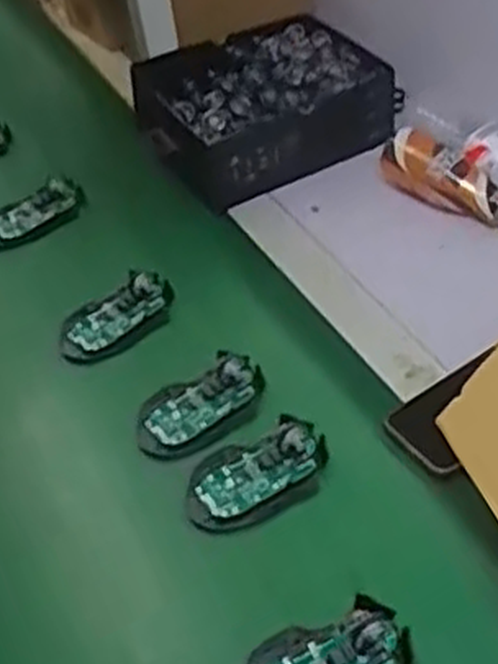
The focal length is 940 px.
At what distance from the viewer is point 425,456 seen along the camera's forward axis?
2.350ft

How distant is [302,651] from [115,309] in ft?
1.244

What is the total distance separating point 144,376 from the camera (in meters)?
0.807

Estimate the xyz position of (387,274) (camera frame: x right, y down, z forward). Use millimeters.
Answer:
(133, -55, 892)

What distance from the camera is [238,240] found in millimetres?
945

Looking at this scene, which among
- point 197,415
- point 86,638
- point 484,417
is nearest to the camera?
point 484,417

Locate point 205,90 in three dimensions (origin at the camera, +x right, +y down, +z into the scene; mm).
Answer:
(-48, -266, 1034)

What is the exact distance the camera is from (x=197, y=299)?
871mm

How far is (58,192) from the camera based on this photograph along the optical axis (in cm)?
100.5

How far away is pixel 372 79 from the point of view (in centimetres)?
97.4

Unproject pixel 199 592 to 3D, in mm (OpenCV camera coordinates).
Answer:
(-35, 185, 673)

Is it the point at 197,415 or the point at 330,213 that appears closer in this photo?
the point at 197,415

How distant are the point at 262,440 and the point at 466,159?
14.39 inches

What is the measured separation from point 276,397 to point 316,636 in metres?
0.217

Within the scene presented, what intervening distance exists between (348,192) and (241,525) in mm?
400

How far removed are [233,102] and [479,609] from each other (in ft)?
1.995

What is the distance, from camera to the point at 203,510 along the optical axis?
70.3 cm

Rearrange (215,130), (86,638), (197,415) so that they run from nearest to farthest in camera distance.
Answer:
(86,638), (197,415), (215,130)

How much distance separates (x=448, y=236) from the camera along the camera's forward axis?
2.925ft

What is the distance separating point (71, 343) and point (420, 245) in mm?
340

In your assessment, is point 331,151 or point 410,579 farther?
point 331,151

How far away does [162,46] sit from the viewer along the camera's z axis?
1.109 m
